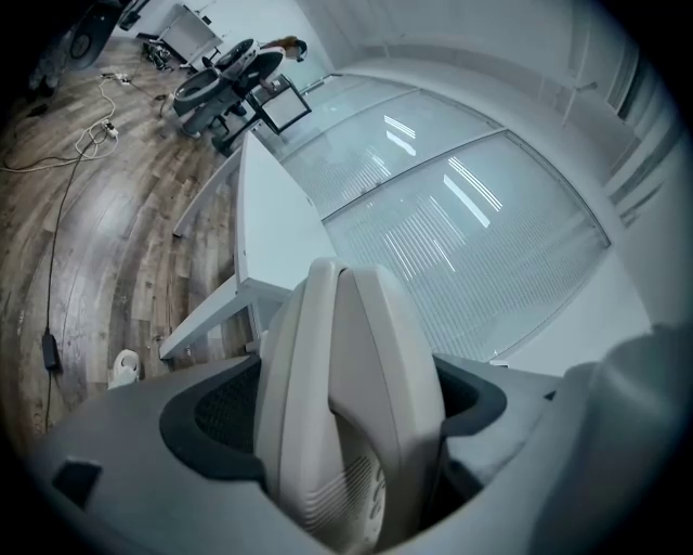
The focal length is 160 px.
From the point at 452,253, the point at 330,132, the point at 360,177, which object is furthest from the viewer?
the point at 330,132

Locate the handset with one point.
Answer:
(347, 402)

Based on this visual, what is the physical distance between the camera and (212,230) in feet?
3.449

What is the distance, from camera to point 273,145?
177.7 cm

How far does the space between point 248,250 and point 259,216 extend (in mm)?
135

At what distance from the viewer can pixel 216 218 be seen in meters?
1.127

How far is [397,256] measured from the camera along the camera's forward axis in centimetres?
80.5

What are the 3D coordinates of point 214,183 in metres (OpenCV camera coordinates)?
(-0.683, -0.487, 0.643)

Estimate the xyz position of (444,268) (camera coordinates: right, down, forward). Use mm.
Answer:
(466, -44, 711)

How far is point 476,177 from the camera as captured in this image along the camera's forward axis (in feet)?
2.391

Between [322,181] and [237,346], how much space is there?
129.1 centimetres

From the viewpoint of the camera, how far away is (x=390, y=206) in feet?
2.918

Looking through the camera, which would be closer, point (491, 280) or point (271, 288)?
point (271, 288)

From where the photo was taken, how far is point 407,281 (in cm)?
75.7

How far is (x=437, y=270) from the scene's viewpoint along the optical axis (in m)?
0.719

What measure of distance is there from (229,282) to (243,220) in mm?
130

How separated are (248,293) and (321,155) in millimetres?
1489

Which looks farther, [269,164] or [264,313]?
[264,313]
